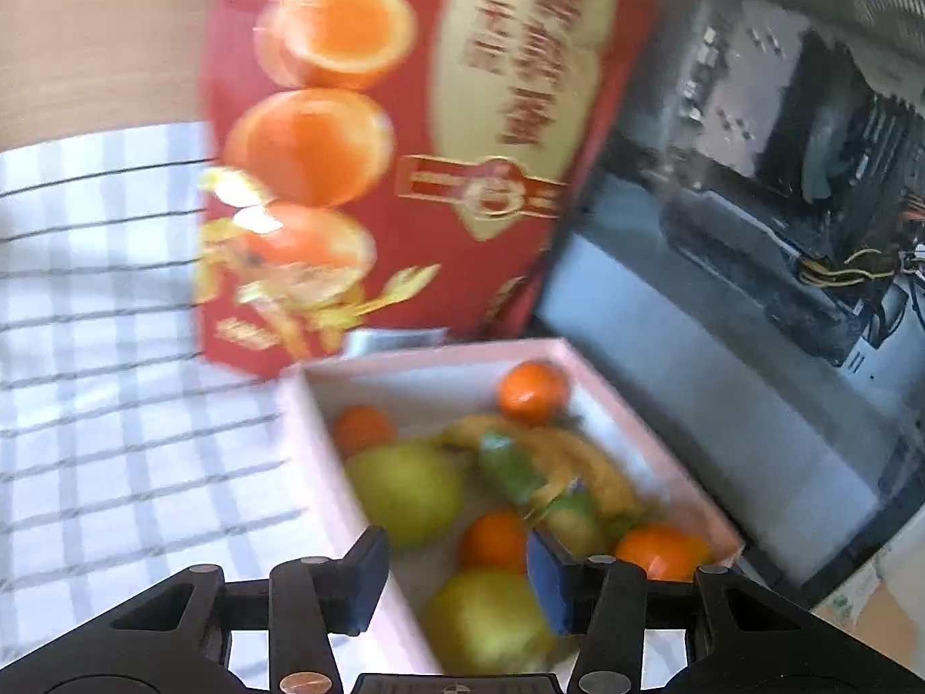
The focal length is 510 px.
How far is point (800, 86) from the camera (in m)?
0.21
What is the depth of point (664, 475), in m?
0.29
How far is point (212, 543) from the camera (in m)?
0.24
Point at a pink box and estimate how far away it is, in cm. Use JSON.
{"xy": [424, 387], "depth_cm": 32.1}
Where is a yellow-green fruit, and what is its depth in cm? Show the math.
Location: (409, 488)
Edge pixels: (390, 445), (434, 539)
Span in the image = sqrt((434 - 390)^2 + (539 - 445)^2) = 104 px
Actual span: about 5.1 cm
Distance = focal length * actual span / span in the image = 510 * 5.1 / 104 = 25.0 cm
